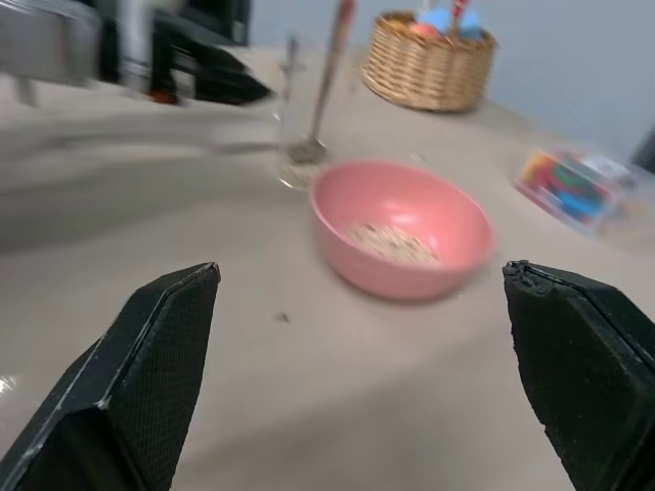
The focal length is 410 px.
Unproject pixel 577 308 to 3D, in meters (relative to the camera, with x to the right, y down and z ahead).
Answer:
(0.045, 0.011, 0.071)

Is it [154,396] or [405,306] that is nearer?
[154,396]

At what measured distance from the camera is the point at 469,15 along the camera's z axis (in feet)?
1.96

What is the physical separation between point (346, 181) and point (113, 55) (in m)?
0.21

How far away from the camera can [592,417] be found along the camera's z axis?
6.8 centimetres

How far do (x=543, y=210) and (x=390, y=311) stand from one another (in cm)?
26.1

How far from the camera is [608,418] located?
0.209ft

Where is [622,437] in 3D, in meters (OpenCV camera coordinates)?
(0.045, 0.029, 0.061)

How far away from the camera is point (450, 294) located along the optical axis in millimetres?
301

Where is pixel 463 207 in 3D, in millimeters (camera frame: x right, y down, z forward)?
(110, -31, 318)

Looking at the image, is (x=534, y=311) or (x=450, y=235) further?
(x=450, y=235)

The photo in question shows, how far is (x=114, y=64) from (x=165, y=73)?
3.8 centimetres

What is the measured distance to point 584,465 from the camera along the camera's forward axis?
6.9 cm

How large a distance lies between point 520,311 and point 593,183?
0.39 metres

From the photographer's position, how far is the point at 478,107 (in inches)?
25.85

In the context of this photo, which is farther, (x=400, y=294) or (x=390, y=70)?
(x=390, y=70)

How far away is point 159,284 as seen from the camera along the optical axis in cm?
7.9

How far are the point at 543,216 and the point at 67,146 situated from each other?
47.9cm

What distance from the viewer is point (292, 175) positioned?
1.306 feet

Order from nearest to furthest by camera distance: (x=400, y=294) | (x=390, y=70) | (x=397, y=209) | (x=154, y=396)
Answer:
1. (x=154, y=396)
2. (x=400, y=294)
3. (x=397, y=209)
4. (x=390, y=70)

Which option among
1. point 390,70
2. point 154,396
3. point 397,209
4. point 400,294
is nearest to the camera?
point 154,396

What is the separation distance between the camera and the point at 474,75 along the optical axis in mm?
583

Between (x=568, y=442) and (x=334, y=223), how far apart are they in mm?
262
